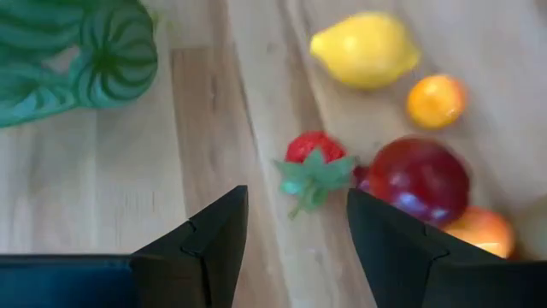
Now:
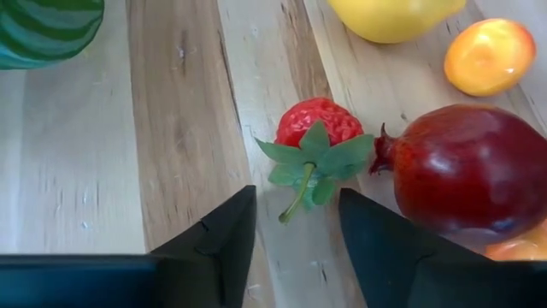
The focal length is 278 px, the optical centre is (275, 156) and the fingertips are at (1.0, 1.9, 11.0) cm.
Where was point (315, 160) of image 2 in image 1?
[314, 174]
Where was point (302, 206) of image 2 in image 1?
[305, 207]
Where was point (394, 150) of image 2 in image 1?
[367, 169]
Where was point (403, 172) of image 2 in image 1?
[374, 184]
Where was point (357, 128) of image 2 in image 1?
[343, 152]
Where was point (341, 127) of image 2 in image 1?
[332, 152]
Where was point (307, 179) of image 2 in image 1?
[308, 187]
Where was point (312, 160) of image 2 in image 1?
[312, 174]
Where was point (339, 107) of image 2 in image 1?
[331, 136]
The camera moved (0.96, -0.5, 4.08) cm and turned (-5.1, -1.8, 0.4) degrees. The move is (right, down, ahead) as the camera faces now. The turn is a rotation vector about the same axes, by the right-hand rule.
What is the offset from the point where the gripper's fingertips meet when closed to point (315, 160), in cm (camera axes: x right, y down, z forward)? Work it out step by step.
In image 1: (314, 174)
Lens distortion: small
Corrected for the turn = (314, 174) rotated by (5.1, 1.8, -0.4) degrees = (323, 149)
Shift in y = 149 - 160 = -11 px
Pixels from centre = 149 - 156 = -7 px
Depth = (focal length · move down - pixels from centre · move ahead) / shift = (278 · (-0.5) - (-7) · 4.08) / (-11) = (-139 - (-28.56)) / (-11) = -110.44 / (-11) = 10.0 cm
Right of the camera = (x - centre x) · depth / focal length = (315 - 275) · 10.0 / 278 = 1.4 cm
Down from the camera = (y - centre y) · depth / focal length = (160 - 156) · 10.0 / 278 = 0.1 cm
Offset = (right, down, depth) - fingertips = (1.4, 0.1, 10.0) - (1.0, 1.9, 11.0) = (0.4, -1.8, -1.0) cm
Between the fingers? no
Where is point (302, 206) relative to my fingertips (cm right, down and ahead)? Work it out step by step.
In image 1: (305, 207)
Lens distortion: small
Corrected for the turn = (305, 207) rotated by (5.1, 1.8, -0.4) degrees = (314, 182)
Shift in y = 182 - 206 = -24 px
Pixels from centre = 182 - 156 = 26 px
Depth = (focal length · move down - pixels from centre · move ahead) / shift = (278 · (-0.5) - 26 · 4.08) / (-24) = (-139 - 106.08) / (-24) = -245.08 / (-24) = 10.2 cm
Right of the camera = (x - centre x) · depth / focal length = (302 - 275) · 10.2 / 278 = 1.0 cm
Down from the camera = (y - centre y) · depth / focal length = (206 - 156) · 10.2 / 278 = 1.8 cm
Offset = (right, down, depth) - fingertips = (1.0, 1.8, 10.2) - (1.0, 1.9, 11.0) = (0.0, -0.1, -0.8) cm
Between the fingers? yes
